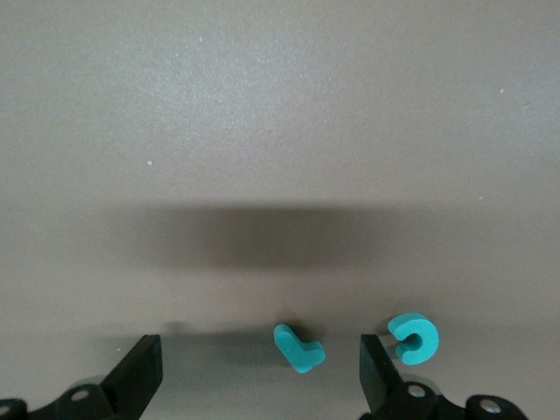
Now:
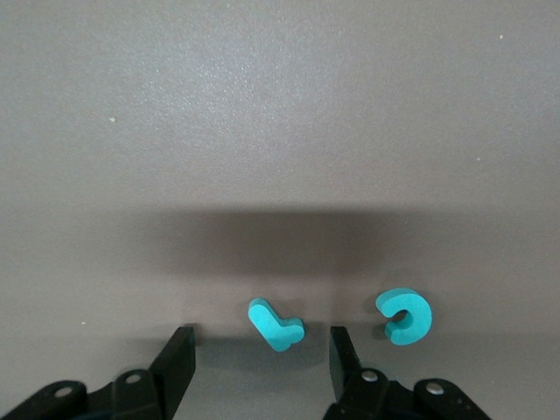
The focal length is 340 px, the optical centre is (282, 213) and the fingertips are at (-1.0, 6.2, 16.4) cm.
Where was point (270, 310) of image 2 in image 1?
[294, 335]
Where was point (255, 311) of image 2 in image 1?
[280, 338]
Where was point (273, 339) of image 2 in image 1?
[296, 362]
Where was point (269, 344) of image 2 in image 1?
[292, 366]
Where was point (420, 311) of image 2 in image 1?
[428, 334]
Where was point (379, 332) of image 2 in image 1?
[391, 352]
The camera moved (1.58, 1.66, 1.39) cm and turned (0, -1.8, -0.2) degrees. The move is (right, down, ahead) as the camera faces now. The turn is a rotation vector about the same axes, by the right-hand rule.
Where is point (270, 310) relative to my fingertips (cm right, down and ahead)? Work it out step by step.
Match in image 1: (294, 335)
Lens distortion: small
Without the rotation = (294, 335) rotated by (0, 1.8, 0.2) degrees = (304, 335)
Parallax in x = 304 - 270 = 34 px
Pixels from centre = 304 - 282 = 22 px
Depth = (focal length * move right - pixels from centre * move ahead) / parallax = (340 * 1.58 - 22 * 1.39) / 34 = (537.2 - 30.58) / 34 = 506.62 / 34 = 14.9 cm
Right of the camera = (x - centre x) * depth / focal length = (270 - 282) * 14.9 / 340 = -0.5 cm
Down from the camera = (y - centre y) * depth / focal length = (310 - 213) * 14.9 / 340 = 4.3 cm
Offset = (right, down, depth) - fingertips = (-0.5, 4.3, 14.9) - (-1.0, 6.2, 16.4) = (0.5, -1.9, -1.5) cm
Between the fingers? no
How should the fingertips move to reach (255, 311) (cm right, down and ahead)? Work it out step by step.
Match in image 1: (280, 338)
Lens distortion: small
Without the rotation = (280, 338) rotated by (0, 1.8, 0.2) degrees = (290, 338)
Parallax in x = 290 - 255 = 35 px
Pixels from centre = 290 - 282 = 8 px
Depth = (focal length * move right - pixels from centre * move ahead) / parallax = (340 * 1.58 - 8 * 1.39) / 35 = (537.2 - 11.12) / 35 = 526.08 / 35 = 15.0 cm
Right of the camera = (x - centre x) * depth / focal length = (255 - 282) * 15.0 / 340 = -1.2 cm
Down from the camera = (y - centre y) * depth / focal length = (311 - 213) * 15.0 / 340 = 4.3 cm
Offset = (right, down, depth) - fingertips = (-1.2, 4.3, 15.0) - (-1.0, 6.2, 16.4) = (-0.2, -1.9, -1.4) cm
Between the fingers? no
